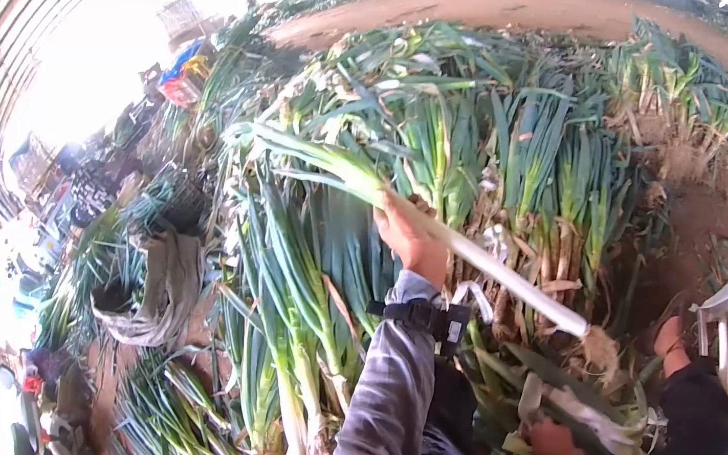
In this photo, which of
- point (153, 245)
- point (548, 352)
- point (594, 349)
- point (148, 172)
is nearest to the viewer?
point (594, 349)

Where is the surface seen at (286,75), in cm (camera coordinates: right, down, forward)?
(-54.8, -102.6, 192.0)

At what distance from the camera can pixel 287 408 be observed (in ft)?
2.30

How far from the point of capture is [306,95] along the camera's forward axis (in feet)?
4.03

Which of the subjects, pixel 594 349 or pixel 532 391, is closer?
pixel 594 349

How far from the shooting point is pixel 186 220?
5.173 ft

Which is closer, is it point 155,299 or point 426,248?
point 426,248

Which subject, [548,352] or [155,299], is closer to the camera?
[548,352]

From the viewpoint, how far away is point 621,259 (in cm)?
71.5

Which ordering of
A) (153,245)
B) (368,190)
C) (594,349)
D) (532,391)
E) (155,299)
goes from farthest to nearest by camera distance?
(153,245), (155,299), (532,391), (368,190), (594,349)

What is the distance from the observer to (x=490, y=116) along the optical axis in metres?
1.11

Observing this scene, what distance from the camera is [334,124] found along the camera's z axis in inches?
45.14

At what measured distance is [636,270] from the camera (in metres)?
0.66

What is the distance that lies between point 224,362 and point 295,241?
0.62 metres

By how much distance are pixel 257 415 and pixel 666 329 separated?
1138 millimetres

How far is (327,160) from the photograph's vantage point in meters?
0.55

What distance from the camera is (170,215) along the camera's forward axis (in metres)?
1.45

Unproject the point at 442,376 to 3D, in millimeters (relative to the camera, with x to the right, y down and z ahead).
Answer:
(97, 191, 363)

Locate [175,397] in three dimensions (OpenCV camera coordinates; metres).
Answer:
(-0.821, 0.681, 1.006)

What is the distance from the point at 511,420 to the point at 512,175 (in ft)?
2.32

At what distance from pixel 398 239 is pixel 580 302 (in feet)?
1.92

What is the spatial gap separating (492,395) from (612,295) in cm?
44.6

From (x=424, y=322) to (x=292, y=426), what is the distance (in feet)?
1.88
